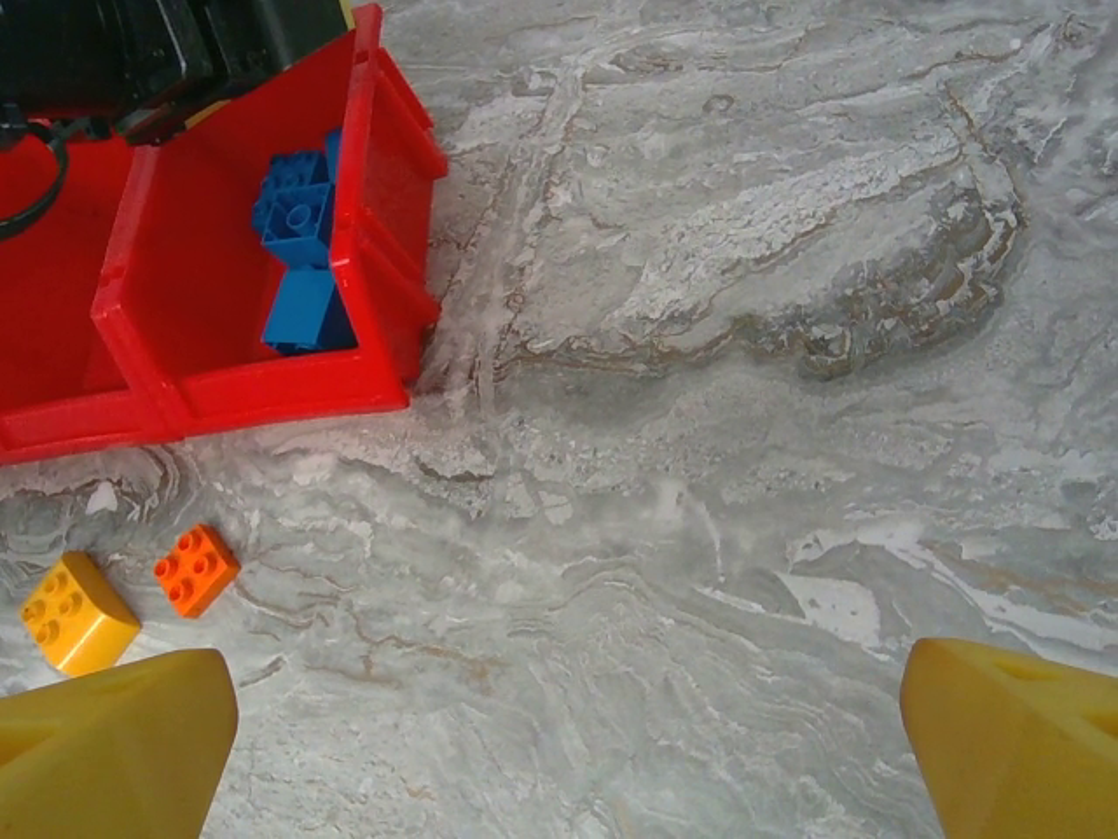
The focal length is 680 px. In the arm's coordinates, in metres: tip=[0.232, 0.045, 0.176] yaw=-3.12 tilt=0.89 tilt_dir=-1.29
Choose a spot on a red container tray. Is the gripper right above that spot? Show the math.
Red container tray: at (187, 278)
Spot straight below the gripper: (715, 696)
Offset right in the picture ~ -0.220 m
Offset up in the picture ~ 0.189 m
Picture right, in the arm's axes = (cos(yaw), sin(yaw)) = (cos(-3.12), sin(-3.12)) = (-1.000, -0.022)
Picture up, in the arm's axes = (-sin(yaw), cos(yaw)) = (0.022, -1.000)
Move = offset right * picture right + offset up * picture up = -0.220 * (-1.000, -0.022) + 0.189 * (0.022, -1.000) = (0.224, -0.184) m
Target = tip + move = (0.232, 0.045) + (0.224, -0.184) = (0.456, -0.139) m
Length of the move = sqrt(0.224**2 + (-0.184)**2) = 0.290 m
Lined up (within 0.02 m)? 0.290 >= 0.02, so no
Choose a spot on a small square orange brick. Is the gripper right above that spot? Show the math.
Small square orange brick: at (196, 572)
Spot straight below the gripper: (715, 696)
Offset right in the picture ~ -0.228 m
Offset up in the picture ~ 0.058 m
Picture right, in the arm's axes = (cos(yaw), sin(yaw)) = (cos(-3.12), sin(-3.12)) = (-1.000, -0.022)
Picture up, in the arm's axes = (-sin(yaw), cos(yaw)) = (0.022, -1.000)
Move = offset right * picture right + offset up * picture up = -0.228 * (-1.000, -0.022) + 0.058 * (0.022, -1.000) = (0.229, -0.053) m
Target = tip + move = (0.232, 0.045) + (0.229, -0.053) = (0.461, -0.008) m
Length of the move = sqrt(0.229**2 + (-0.053)**2) = 0.235 m
Lined up (within 0.02 m)? 0.235 >= 0.02, so no
